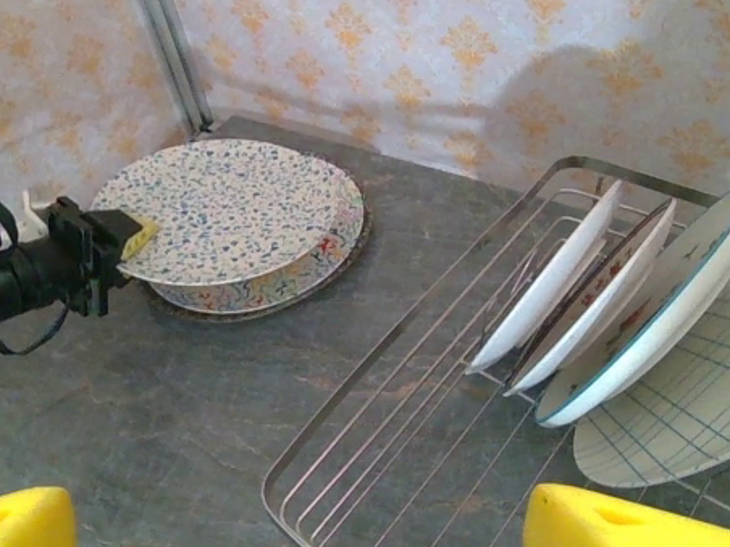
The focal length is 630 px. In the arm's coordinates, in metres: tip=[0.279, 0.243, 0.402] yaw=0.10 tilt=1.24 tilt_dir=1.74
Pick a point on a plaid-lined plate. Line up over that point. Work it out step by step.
Plaid-lined plate: pixel (727, 381)
Spot straight below the gripper: below the picture
Offset right in the picture: about 0.199 m
Offset up in the picture: about 0.168 m
Picture right, in the arm's axes = (cos(yaw), sin(yaw)) = (cos(0.10), sin(0.10)) = (0.995, 0.100)
Picture up, in the arm's axes = (-sin(yaw), cos(yaw)) = (-0.100, 0.995)
Move = offset right * picture right + offset up * picture up = 0.199 * (0.995, 0.100) + 0.168 * (-0.100, 0.995) = (0.181, 0.187) m
Goal = tip + move = (0.279, 0.243) + (0.181, 0.187) = (0.460, 0.430) m
Distance to move = sqrt(0.181^2 + 0.187^2) = 0.260 m
Lined up already (within 0.02 m)? 0.260 >= 0.02, so no
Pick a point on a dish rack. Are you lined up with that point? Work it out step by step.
Dish rack: pixel (419, 430)
Spot straight below the gripper: below the picture
Offset right in the picture: about 0.025 m
Offset up in the picture: about 0.238 m
Picture right, in the arm's axes = (cos(yaw), sin(yaw)) = (cos(0.10), sin(0.10)) = (0.995, 0.100)
Picture up, in the arm's axes = (-sin(yaw), cos(yaw)) = (-0.100, 0.995)
Move = offset right * picture right + offset up * picture up = 0.025 * (0.995, 0.100) + 0.238 * (-0.100, 0.995) = (0.001, 0.239) m
Goal = tip + move = (0.279, 0.243) + (0.001, 0.239) = (0.280, 0.482) m
Distance to move = sqrt(0.001^2 + 0.239^2) = 0.239 m
Lined up (within 0.02 m)? 0.239 >= 0.02, so no
